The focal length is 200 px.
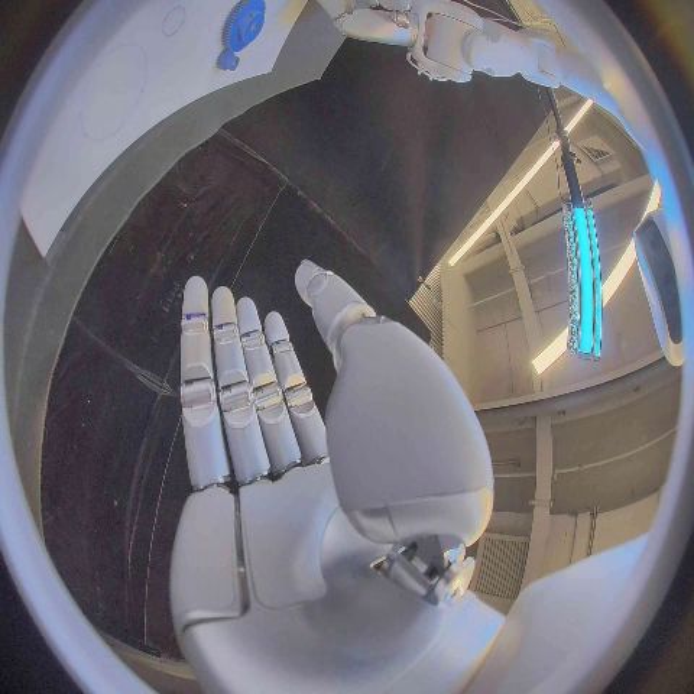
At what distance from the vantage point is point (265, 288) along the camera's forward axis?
663mm

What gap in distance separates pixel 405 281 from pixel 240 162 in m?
0.99

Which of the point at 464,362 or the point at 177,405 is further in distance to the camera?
the point at 464,362

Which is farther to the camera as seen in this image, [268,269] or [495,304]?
[495,304]

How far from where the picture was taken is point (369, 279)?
0.92 metres

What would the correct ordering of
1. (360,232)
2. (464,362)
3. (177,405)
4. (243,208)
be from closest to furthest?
(177,405) → (243,208) → (360,232) → (464,362)

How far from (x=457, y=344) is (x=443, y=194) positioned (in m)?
1.63

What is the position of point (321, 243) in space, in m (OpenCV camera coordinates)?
(-0.077, -0.355, 0.796)

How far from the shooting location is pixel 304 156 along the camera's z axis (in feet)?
2.11

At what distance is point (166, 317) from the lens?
476 mm

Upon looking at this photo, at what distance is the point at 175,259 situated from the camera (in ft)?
1.59

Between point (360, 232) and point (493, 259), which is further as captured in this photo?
point (493, 259)

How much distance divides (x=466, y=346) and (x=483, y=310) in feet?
2.50

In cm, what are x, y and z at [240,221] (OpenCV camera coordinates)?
(-37.0, -37.4, 62.0)

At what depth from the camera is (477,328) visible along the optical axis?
2498 millimetres

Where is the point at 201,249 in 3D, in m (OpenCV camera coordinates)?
(-0.473, -0.267, 0.540)

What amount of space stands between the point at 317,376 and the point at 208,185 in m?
0.73

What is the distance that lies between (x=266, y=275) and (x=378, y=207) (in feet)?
1.83

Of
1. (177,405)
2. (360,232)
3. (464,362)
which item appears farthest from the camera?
(464,362)

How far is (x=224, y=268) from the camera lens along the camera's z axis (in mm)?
591

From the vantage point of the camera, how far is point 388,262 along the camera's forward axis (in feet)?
3.32

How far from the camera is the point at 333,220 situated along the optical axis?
33.04 inches

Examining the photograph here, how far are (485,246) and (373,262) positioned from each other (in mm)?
2848
